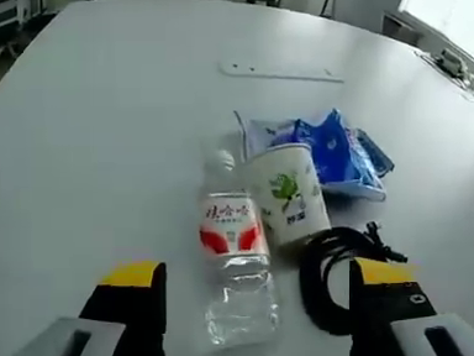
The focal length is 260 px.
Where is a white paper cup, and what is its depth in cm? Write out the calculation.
Position in the image: (282, 182)
Endpoints: (271, 148), (301, 238)
Span in the image = √((301 − 271)² + (238 − 148)²) = 95 px
Physical span ≈ 8.2 cm
Distance from the camera = focal length × physical span ÷ span in the image = 260 × 8.2 ÷ 95 = 22.4 cm
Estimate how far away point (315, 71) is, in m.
0.563
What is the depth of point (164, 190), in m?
0.250
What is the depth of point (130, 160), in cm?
26.5
